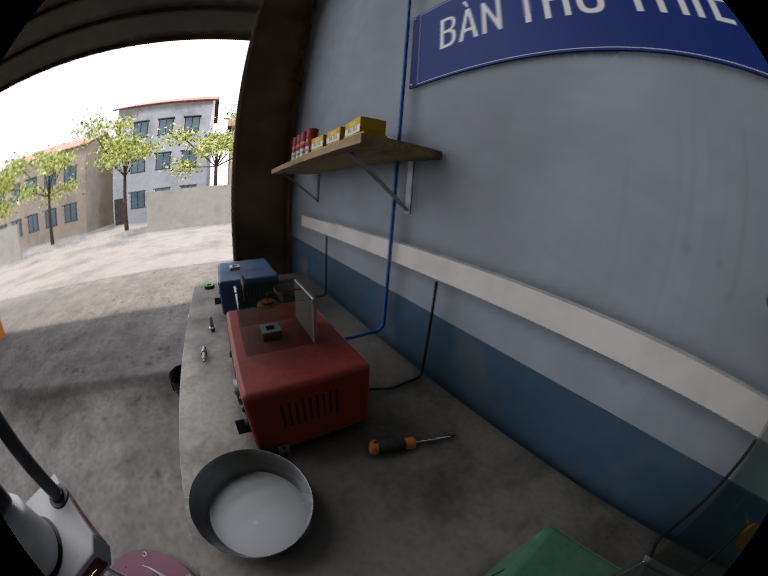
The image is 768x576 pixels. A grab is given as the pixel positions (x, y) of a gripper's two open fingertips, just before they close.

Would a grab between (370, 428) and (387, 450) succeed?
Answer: No

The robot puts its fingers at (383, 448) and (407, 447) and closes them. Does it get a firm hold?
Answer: No

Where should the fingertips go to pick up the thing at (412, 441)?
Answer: [[391, 436], [410, 458]]

